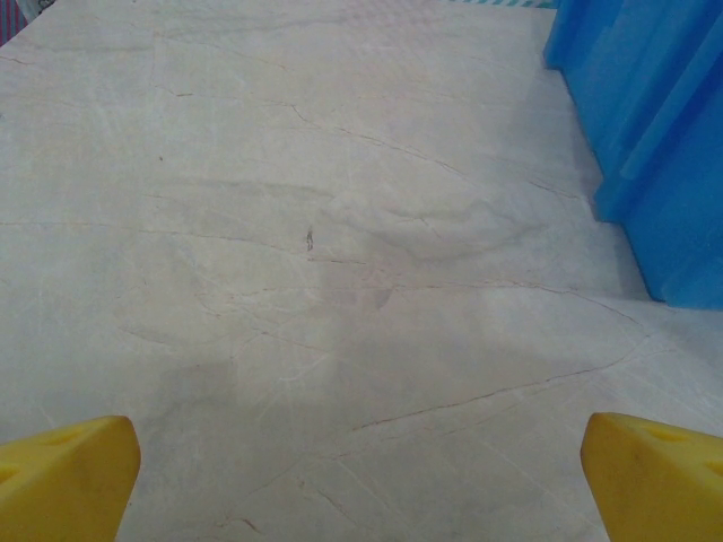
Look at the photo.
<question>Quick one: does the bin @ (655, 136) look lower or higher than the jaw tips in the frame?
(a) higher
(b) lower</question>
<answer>(a) higher</answer>
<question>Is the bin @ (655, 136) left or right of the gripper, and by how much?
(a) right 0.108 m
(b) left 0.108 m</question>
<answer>(a) right 0.108 m</answer>
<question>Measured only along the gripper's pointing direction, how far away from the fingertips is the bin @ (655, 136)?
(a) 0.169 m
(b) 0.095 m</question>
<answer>(b) 0.095 m</answer>
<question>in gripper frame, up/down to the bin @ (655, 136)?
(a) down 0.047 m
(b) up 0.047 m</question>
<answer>(b) up 0.047 m</answer>
